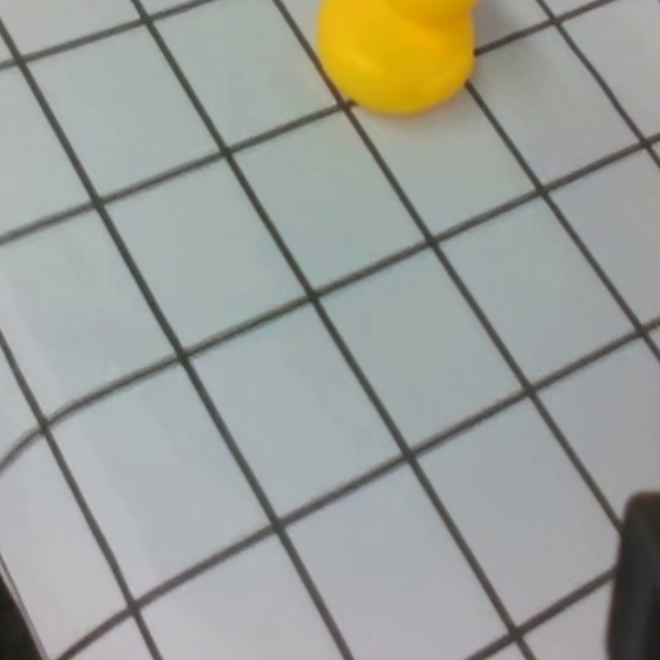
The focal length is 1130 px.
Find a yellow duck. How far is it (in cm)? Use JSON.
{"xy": [407, 19], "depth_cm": 38.0}
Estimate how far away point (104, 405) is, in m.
0.341
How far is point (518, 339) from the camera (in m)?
0.378
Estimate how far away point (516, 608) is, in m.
0.340
